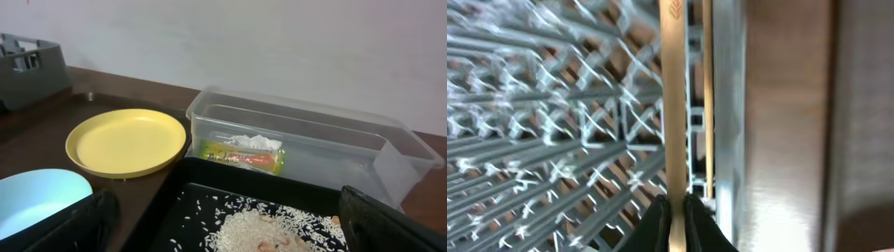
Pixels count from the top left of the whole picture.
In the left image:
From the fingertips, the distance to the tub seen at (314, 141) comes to 9.1 inches.
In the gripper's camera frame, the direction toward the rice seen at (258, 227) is down.
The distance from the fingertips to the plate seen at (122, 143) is 13.2 inches.
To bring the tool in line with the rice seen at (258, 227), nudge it right.
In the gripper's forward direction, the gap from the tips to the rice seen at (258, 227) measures 4.9 inches.
